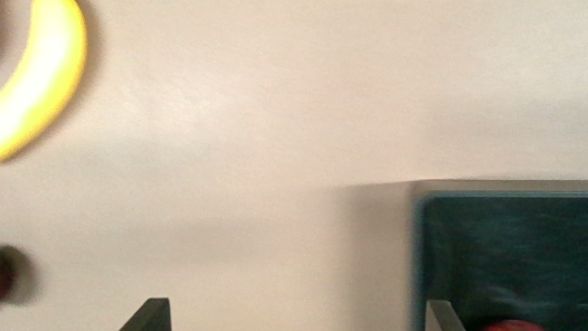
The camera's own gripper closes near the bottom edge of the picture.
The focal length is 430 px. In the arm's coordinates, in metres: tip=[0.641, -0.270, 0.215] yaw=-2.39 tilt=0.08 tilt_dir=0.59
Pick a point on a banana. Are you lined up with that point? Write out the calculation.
Banana: at (43, 84)
Where the gripper would land: (334, 210)
Gap right in the picture ≈ -0.237 m
Gap up in the picture ≈ 0.114 m
Picture right, in the arm's axes = (cos(yaw), sin(yaw)) = (cos(-2.39), sin(-2.39)) = (-0.731, -0.683)
Picture up, in the arm's axes = (-sin(yaw), cos(yaw)) = (0.683, -0.731)
Move = gap right · picture right + gap up · picture up = -0.237 · (-0.731, -0.683) + 0.114 · (0.683, -0.731) = (0.251, 0.079) m
New position = tip + move = (0.641, -0.270) + (0.251, 0.079) = (0.892, -0.191) m
Distance to move = √(0.251² + 0.079²) = 0.263 m
Lined up (within 0.02 m)? 0.263 ≥ 0.02, so no
